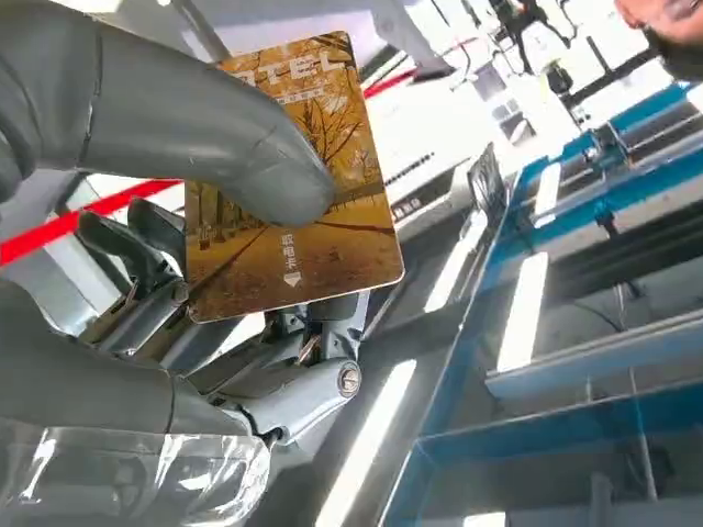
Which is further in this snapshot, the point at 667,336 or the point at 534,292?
the point at 534,292

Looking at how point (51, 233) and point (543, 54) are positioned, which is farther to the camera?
point (543, 54)

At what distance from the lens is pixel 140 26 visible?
1426 millimetres

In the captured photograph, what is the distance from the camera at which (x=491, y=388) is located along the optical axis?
2.729m

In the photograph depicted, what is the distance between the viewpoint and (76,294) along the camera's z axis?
384.8cm

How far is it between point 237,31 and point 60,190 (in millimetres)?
1677

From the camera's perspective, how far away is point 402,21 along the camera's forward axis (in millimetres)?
3219

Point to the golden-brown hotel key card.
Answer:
[338, 243]

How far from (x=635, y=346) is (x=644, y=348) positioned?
36mm

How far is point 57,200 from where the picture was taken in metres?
3.345

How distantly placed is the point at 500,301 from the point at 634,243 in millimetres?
989

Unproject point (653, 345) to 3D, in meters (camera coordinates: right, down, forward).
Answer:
(1.392, 0.380, 2.270)

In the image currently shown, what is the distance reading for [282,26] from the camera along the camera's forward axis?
11.158ft

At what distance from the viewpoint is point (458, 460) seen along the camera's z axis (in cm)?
250.8

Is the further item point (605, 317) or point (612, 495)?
point (605, 317)

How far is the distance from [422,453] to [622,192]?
8.850 ft

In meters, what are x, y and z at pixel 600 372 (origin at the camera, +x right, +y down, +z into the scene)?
(1.231, 0.544, 2.422)

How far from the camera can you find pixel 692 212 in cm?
319.4
